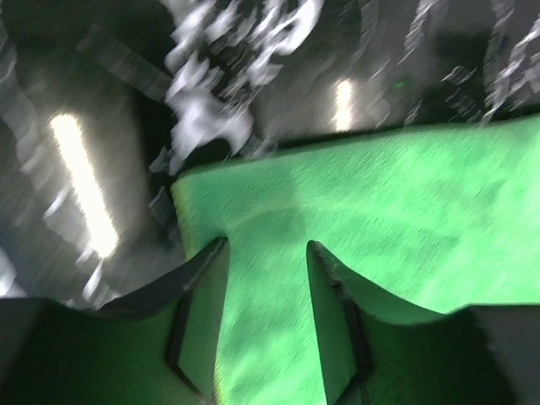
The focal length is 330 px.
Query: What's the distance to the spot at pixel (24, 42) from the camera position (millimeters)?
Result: Approx. 100 millimeters
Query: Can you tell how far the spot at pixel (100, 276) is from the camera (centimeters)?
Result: Approx. 14.2 centimeters
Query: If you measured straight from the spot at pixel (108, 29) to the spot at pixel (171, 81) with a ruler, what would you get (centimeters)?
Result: Approx. 2.4 centimeters
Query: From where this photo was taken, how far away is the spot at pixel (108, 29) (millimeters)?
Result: Approx. 105 millimeters
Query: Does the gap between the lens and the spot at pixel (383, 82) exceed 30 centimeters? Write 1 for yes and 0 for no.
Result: 0
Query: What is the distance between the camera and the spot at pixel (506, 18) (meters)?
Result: Approx. 0.145 meters
